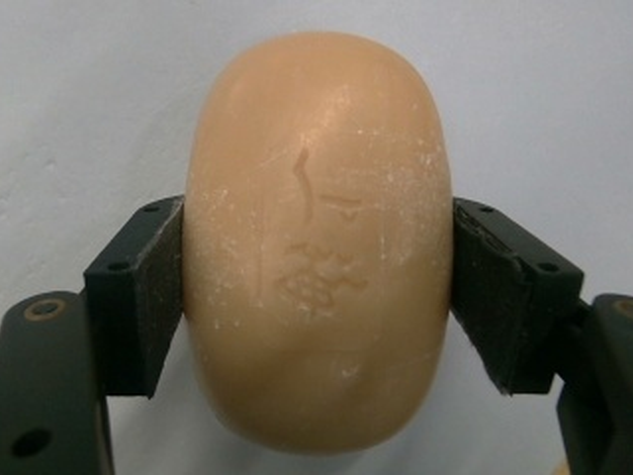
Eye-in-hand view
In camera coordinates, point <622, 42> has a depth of 138 mm.
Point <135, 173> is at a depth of 119 mm.
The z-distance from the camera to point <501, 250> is 84 mm.
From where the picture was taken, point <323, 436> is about 88 mm away.
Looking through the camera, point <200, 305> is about 88 mm away.
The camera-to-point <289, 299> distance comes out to 82 mm.
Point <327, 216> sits 82 mm from the camera.
